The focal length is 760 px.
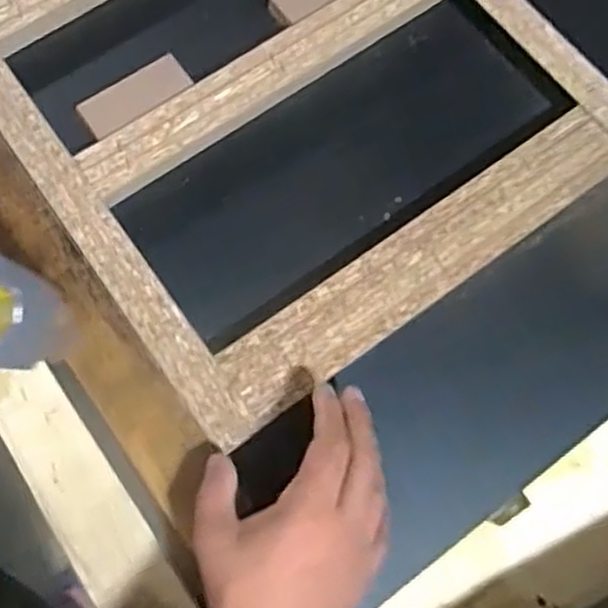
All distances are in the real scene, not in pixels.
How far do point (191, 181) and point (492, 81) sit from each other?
22.8cm

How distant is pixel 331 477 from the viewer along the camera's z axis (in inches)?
16.12

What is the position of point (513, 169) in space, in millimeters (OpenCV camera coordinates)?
(138, -92, 540)

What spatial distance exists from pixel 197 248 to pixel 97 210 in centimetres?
7.3

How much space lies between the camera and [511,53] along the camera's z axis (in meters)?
0.574

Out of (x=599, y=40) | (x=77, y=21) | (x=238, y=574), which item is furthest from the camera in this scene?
(x=599, y=40)

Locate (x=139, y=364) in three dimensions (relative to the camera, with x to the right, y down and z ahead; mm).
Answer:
(-103, 37, 466)

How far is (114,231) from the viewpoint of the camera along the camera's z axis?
0.484 metres

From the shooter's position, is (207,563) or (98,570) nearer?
(207,563)

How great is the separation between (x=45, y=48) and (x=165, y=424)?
29.9 centimetres

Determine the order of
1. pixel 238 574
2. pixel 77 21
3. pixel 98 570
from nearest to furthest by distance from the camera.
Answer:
pixel 238 574, pixel 98 570, pixel 77 21

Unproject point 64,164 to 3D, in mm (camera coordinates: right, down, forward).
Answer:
(-162, -94, 492)

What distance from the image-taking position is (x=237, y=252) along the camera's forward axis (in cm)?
51.9

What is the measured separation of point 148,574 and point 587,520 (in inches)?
10.57

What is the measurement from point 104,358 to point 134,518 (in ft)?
0.327

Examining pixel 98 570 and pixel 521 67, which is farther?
pixel 521 67

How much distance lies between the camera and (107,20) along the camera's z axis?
55.5 cm

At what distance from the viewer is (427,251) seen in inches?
20.25

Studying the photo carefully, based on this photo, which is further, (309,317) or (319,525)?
(309,317)

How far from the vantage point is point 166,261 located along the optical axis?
0.506 metres

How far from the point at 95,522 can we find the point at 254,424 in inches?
4.60

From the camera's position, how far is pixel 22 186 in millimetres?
487

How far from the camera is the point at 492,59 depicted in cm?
57.1
